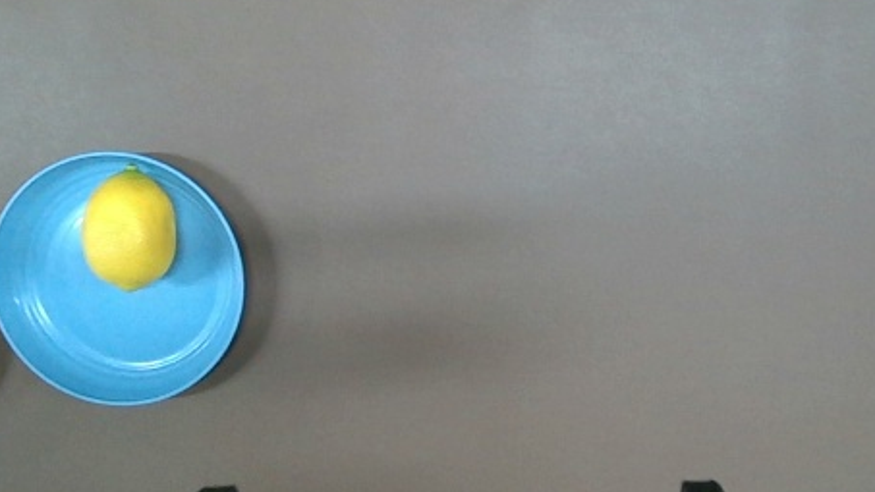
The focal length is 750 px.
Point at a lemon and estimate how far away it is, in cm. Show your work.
Position in the image: (130, 230)
Endpoints: (93, 194), (168, 269)
Span in pixels = √((168 − 93)² + (269 − 194)²) = 106 px
Real span ≈ 7.4 cm
Depth = focal length × real span / span in pixels = 750 × 7.4 / 106 = 52.4 cm
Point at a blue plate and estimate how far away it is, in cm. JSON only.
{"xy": [151, 334], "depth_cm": 58.7}
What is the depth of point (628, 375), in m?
0.59
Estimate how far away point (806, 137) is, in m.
0.57
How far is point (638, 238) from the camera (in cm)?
58.3
